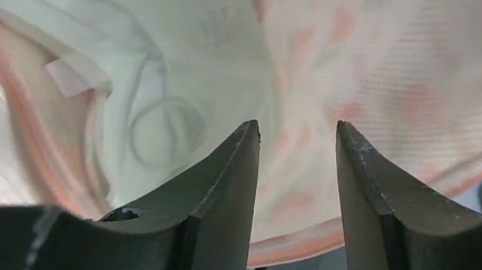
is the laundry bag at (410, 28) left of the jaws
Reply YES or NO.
NO
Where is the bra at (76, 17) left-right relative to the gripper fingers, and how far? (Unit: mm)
Close to 143 mm left.
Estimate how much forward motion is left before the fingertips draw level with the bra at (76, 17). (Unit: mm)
126 mm more.
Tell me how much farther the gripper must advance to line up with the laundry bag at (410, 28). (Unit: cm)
About 6.0 cm, forward only.
